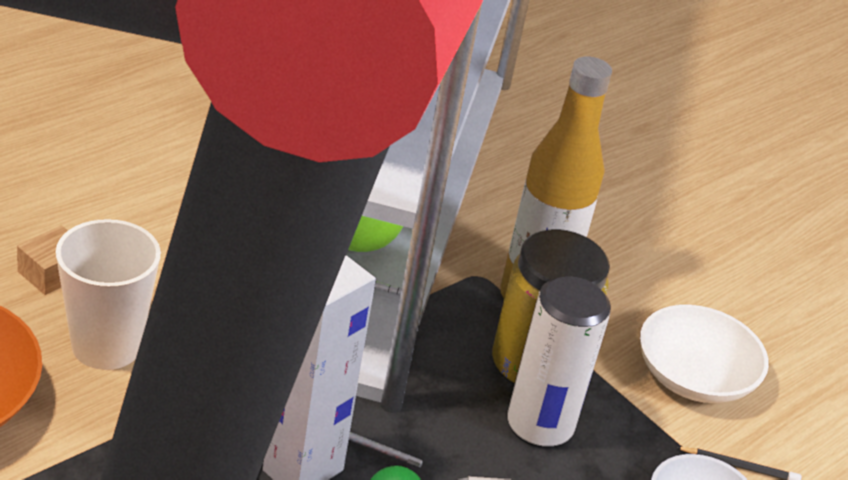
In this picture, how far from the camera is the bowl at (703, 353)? ~127 cm
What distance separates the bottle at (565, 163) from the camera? ~119 cm
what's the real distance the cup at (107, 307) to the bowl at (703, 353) ~50 cm
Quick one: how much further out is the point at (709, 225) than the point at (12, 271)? ~19 cm
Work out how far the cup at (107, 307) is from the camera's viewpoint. ~111 cm
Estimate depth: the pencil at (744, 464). ~118 cm
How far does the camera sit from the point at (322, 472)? ~110 cm
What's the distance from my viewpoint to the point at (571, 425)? ~116 cm
